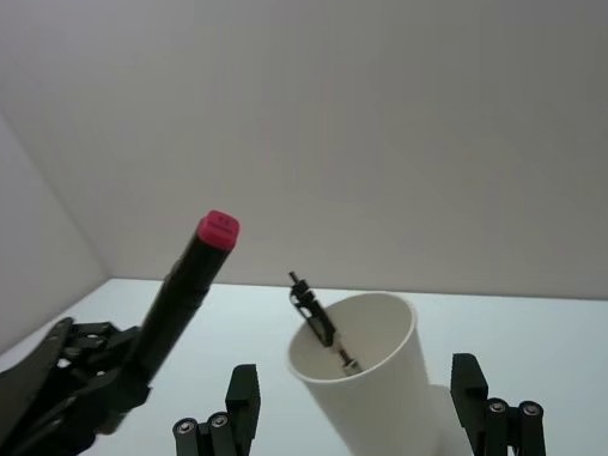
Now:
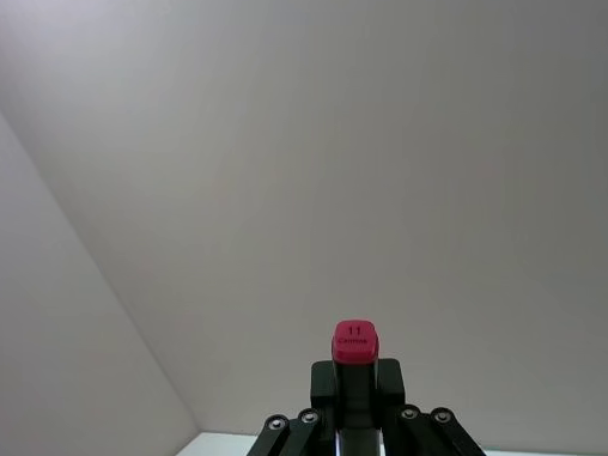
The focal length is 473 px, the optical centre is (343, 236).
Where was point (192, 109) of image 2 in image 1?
out of view
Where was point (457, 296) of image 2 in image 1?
[395, 131]
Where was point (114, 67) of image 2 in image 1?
out of view
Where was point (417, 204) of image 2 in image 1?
[367, 23]
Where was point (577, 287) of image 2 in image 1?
[515, 125]
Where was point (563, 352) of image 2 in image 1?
[488, 192]
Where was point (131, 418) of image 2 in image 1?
[33, 257]
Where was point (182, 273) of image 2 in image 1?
[91, 99]
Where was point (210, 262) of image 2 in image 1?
[124, 86]
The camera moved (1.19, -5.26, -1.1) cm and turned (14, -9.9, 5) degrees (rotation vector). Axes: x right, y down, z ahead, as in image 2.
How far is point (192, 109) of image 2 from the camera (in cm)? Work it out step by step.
Match in image 1: out of view, so can't triangulate
Estimated depth ≈ 54.0 cm
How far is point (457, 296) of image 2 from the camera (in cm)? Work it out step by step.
Match in image 1: (395, 131)
Lens distortion: small
Corrected for the turn = (395, 131) rotated by (-14, 9.9, -5) degrees = (474, 239)
Disparity in y = 239 − 296 = -57 px
Pixels from centre = 239 − 236 = 3 px
Depth = (focal length × move down − pixels from centre × move ahead) ÷ disparity = (473 × (-5.26) − 3 × (-1.1)) ÷ (-57) = (-2487.98 − (-3.3)) ÷ (-57) = -2484.68 ÷ (-57) = 43.6 cm
